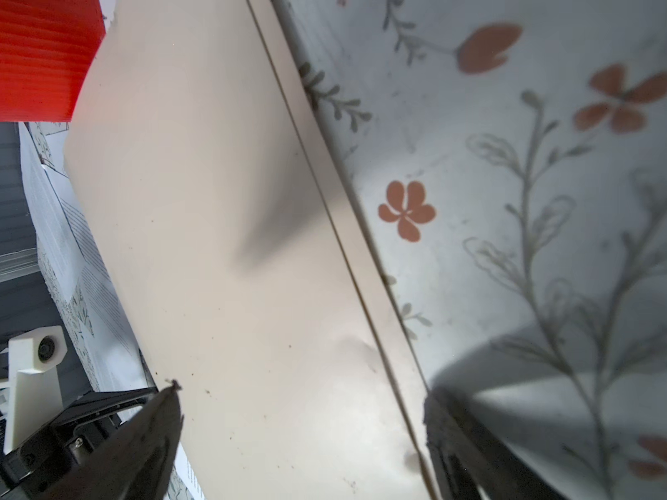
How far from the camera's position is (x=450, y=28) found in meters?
0.068

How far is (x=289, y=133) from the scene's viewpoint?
100 millimetres

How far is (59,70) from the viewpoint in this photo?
0.478 ft

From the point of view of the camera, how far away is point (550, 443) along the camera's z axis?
3.30 inches

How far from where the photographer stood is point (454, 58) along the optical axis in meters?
0.069

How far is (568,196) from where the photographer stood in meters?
0.066

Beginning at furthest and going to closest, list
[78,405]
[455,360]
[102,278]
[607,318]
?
[102,278] > [78,405] > [455,360] > [607,318]

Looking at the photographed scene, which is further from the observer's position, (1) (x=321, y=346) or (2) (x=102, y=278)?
(2) (x=102, y=278)

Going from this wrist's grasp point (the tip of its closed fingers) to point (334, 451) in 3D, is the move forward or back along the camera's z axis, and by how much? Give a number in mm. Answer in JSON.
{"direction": "forward", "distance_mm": 36}

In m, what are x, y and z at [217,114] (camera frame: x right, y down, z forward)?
(-0.049, -0.053, 0.112)

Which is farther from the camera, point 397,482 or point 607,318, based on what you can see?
point 397,482

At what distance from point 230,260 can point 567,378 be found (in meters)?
0.122

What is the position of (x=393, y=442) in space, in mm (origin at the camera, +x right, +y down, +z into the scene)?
(23, 71, 115)

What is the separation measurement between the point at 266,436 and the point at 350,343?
0.085 m

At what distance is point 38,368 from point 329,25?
0.316 meters

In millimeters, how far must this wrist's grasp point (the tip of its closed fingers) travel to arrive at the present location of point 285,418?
55

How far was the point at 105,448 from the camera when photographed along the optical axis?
0.208 ft

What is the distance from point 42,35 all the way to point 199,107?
11.3 centimetres

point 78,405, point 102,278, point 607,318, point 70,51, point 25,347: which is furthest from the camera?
point 102,278

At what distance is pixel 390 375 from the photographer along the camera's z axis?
0.107 meters

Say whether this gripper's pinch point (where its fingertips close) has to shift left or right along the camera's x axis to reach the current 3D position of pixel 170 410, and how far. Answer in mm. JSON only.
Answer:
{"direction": "left", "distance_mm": 40}

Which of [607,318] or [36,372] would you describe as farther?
[36,372]

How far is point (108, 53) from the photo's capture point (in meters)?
0.149

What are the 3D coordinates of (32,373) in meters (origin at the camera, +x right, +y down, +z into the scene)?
(-0.250, 0.096, 0.209)

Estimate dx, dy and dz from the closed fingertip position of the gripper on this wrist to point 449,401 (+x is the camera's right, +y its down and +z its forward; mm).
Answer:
(46, -6, -5)

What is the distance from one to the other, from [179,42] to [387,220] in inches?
4.48

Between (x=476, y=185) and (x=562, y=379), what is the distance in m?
0.050
